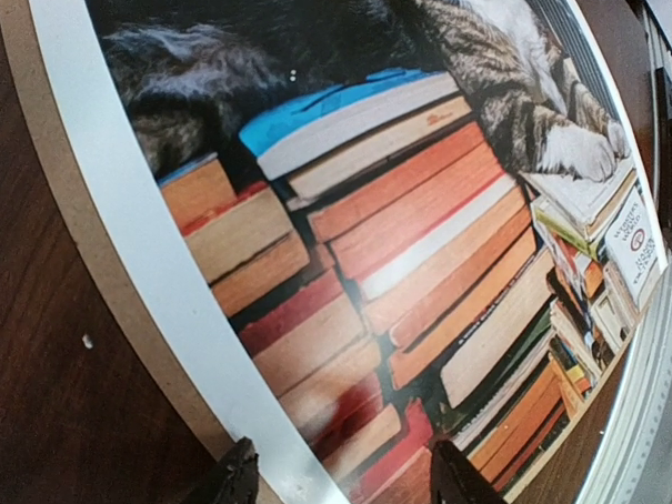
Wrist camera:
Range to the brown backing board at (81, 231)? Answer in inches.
Roughly 3.1 inches.

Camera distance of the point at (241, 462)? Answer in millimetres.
Estimated at 78 millimetres.

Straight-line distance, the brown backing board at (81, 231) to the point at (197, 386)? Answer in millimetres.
It's about 50 millimetres.

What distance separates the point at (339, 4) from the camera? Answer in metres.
I'd estimate 0.110 metres.

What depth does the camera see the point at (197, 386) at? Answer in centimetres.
Close to 8.9 centimetres.

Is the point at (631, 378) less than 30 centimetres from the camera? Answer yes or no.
yes

